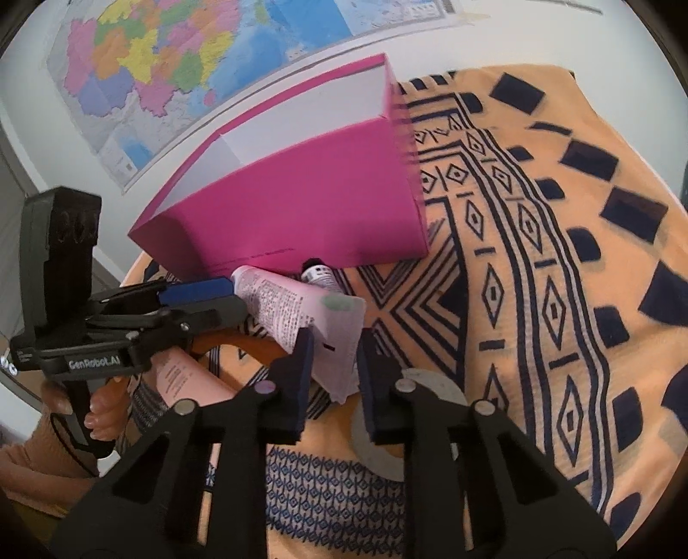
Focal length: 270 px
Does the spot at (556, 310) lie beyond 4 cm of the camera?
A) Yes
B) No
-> A)
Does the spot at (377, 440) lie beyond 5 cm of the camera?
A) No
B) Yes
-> B)
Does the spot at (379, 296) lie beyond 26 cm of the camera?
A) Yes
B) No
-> B)
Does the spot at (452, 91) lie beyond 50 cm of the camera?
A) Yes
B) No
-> B)
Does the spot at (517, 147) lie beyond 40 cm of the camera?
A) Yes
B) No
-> B)
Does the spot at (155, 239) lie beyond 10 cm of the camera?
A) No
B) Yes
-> B)
